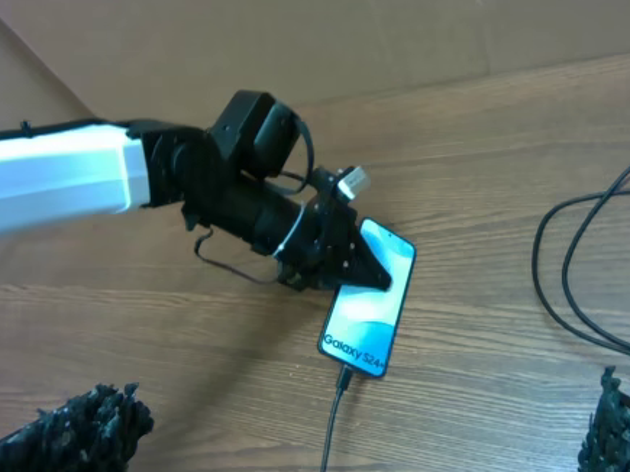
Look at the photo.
Comparing how far the point at 323,283 and the point at 147,131 are from the camera, the farther is the point at 323,283.
The segment joining the point at 147,131 and the point at 148,132 has a length of 0.005m.
Comparing the point at 539,390 and the point at 97,249, the more distant object is the point at 97,249.
